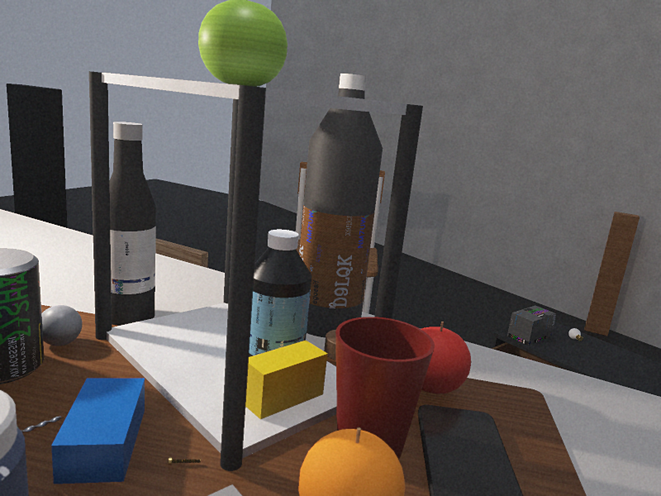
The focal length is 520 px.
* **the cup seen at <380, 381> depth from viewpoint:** 38 cm
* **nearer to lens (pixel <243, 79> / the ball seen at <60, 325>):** Pixel <243, 79>
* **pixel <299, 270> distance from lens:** 51 cm
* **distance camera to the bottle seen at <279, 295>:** 50 cm
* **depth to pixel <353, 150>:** 58 cm
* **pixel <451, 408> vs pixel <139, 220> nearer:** Pixel <451, 408>
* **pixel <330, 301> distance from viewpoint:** 62 cm
